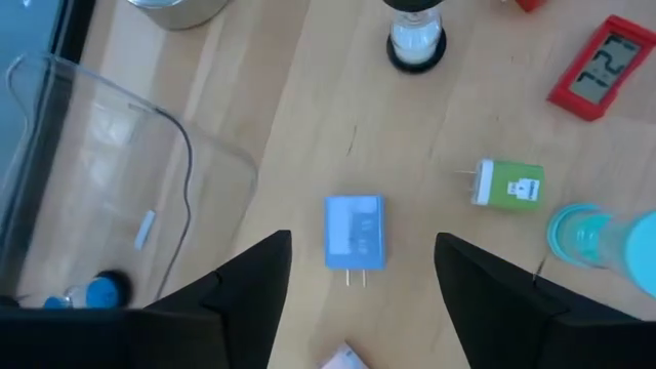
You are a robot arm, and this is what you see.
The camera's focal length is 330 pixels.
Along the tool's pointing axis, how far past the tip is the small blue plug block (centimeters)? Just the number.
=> 12.5
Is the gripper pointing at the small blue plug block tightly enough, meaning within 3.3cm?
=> no
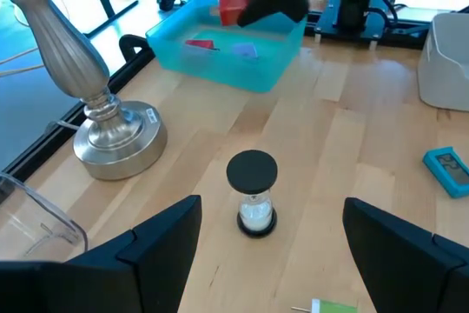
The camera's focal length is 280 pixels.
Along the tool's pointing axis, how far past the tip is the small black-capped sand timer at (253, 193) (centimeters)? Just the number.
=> 12.2
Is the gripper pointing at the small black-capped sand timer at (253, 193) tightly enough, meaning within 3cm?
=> no
